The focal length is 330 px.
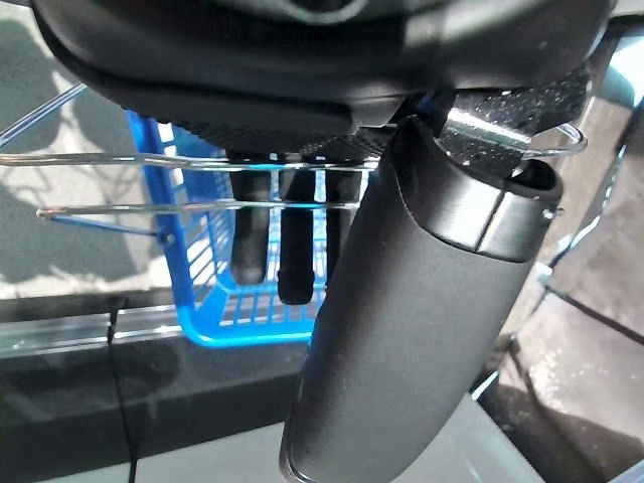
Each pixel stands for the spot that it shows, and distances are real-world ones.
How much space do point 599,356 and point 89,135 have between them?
1.260 m

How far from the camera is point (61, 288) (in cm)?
61.1

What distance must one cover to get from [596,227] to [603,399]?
0.449 meters

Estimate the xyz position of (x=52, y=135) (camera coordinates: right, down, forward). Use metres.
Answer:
(-0.446, -0.167, 0.512)

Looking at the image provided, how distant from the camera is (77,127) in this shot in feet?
1.700

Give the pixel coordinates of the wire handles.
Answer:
[201, 161]

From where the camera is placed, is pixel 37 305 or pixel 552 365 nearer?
pixel 37 305

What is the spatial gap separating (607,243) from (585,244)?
1.82 inches

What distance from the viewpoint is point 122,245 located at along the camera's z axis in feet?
2.028

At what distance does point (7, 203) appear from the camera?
52.6 centimetres

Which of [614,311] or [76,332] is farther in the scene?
[614,311]

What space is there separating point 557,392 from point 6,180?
52.85 inches

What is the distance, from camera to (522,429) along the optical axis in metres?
0.975

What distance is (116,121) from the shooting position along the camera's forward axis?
0.534m

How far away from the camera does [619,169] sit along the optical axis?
2.610ft

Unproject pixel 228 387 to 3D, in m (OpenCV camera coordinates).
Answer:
(-0.216, 0.309, 0.678)

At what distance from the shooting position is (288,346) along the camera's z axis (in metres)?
0.685
